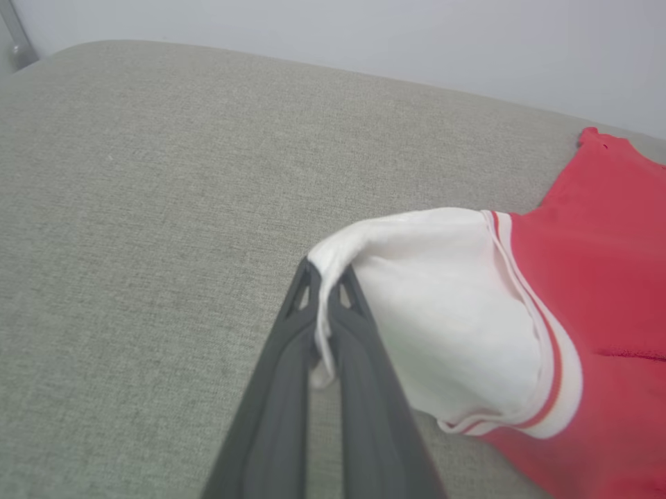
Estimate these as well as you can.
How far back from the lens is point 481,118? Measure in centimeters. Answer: 35.1 cm.
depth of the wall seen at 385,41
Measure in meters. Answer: 0.535 m.
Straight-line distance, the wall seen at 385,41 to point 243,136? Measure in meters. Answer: 0.393 m.
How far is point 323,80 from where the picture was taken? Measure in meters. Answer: 0.374 m.
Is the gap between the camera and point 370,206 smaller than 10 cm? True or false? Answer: False.
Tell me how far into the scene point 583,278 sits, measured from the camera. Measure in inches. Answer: 8.5 in.
